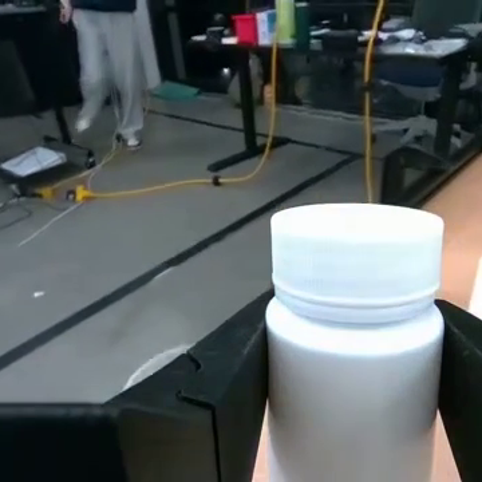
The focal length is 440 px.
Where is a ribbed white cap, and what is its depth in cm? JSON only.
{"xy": [355, 252], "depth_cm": 8.4}
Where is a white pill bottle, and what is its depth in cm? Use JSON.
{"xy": [352, 315], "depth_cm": 8.6}
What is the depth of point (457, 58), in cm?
175.4
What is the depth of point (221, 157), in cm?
283.2
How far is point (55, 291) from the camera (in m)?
1.661
